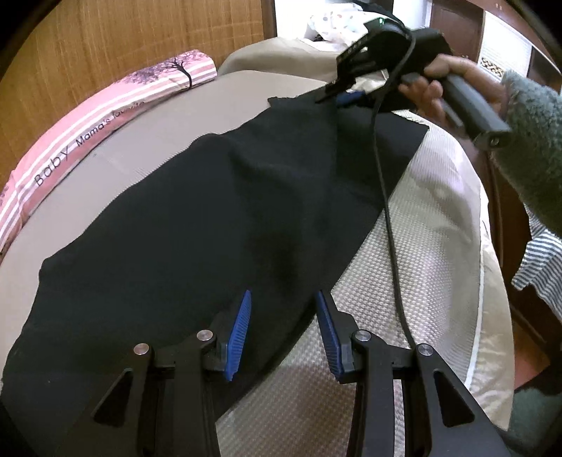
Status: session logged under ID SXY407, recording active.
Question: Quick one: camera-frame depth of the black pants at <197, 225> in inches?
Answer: 6.4 inches.

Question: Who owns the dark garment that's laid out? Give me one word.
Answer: Unknown

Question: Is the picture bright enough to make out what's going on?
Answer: Yes, the scene is lit well enough to see clearly.

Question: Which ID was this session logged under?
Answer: The session was logged under ID SXY407.

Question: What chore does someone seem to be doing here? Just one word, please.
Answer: Folding

